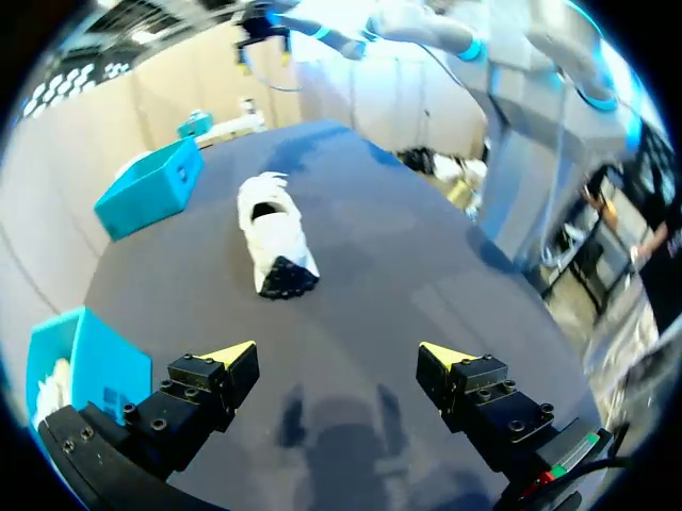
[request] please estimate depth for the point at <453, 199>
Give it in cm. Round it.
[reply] 187
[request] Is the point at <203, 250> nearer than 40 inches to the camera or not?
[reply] Yes
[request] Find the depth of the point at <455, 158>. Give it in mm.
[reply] 2403
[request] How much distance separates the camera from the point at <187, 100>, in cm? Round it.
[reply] 155
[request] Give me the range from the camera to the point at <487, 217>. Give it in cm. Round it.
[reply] 68
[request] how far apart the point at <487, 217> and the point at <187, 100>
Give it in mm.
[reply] 2839
